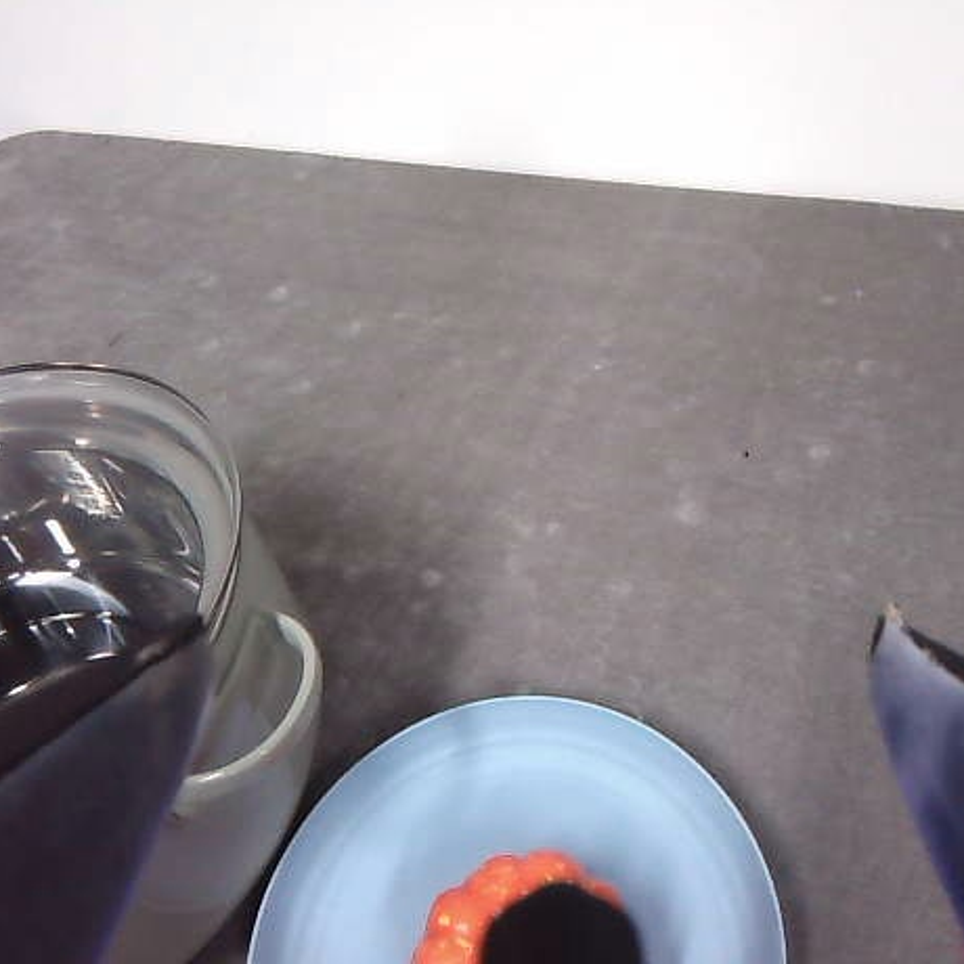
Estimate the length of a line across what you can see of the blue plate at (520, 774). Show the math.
Real size ≈ 18.2 cm
Edges: (298, 829), (749, 829)
Size in pixels = 749 - 298 = 451 px
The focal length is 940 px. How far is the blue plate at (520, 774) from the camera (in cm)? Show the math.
Distance from the camera = focal length * real size / size in pixels = 940 * 18.2 / 451 = 37.9 cm
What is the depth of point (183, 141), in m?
0.908
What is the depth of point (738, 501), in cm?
52.6
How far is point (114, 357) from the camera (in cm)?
67.1
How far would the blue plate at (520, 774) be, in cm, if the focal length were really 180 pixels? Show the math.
Distance from the camera = focal length * real size / size in pixels = 180 * 18.2 / 451 = 7.3 cm
